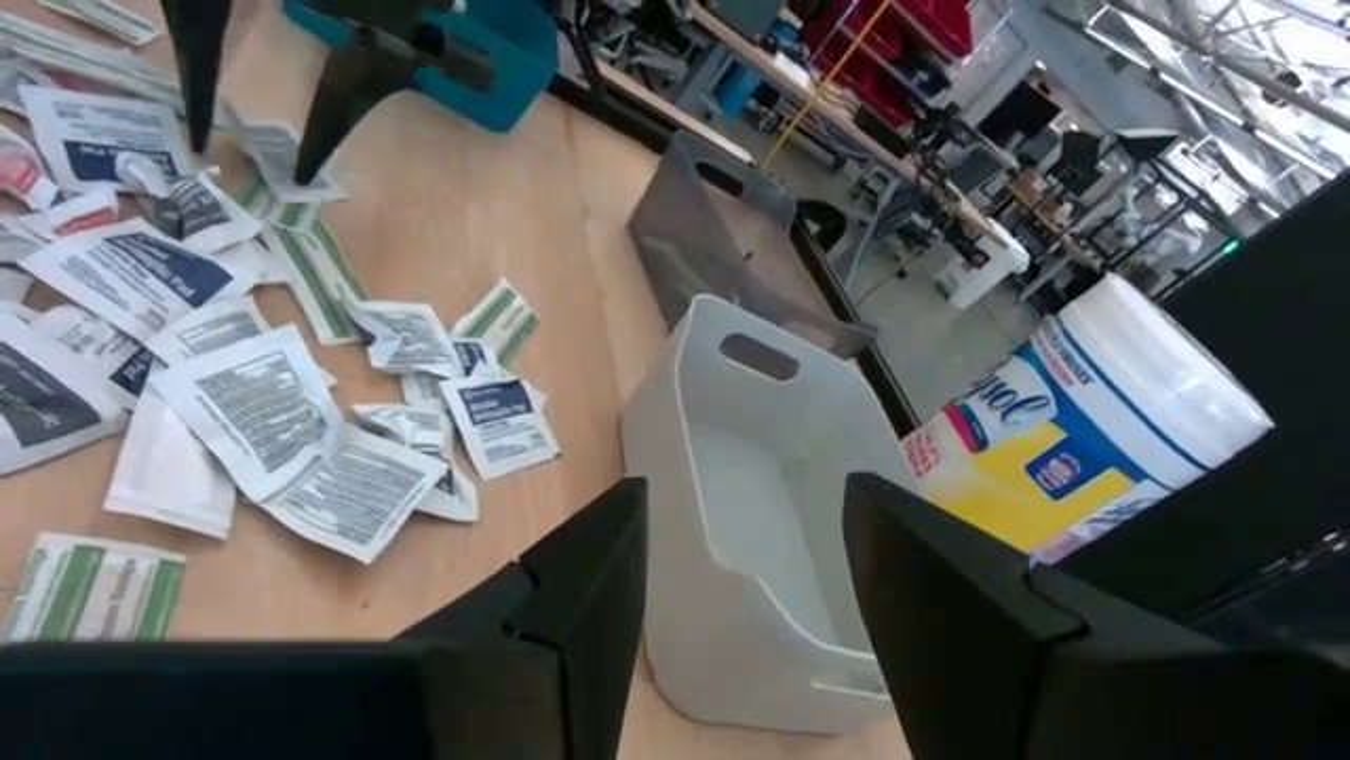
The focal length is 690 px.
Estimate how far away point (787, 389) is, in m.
0.416
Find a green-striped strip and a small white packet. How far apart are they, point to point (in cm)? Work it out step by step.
Green-striped strip: pixel (76, 577), depth ~ 18.5 cm
Small white packet: pixel (509, 440), depth ~ 31.6 cm
Difference in the image plane ~ 9.0 cm
Depth difference = 31.6 - 18.5 = 13.1 cm
Straight-line distance = sqrt(difference in the image plane**2 + depth difference**2) = sqrt(9.0**2 + 13.1**2) = 15.9 cm
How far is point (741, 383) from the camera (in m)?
0.407
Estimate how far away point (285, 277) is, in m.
0.300
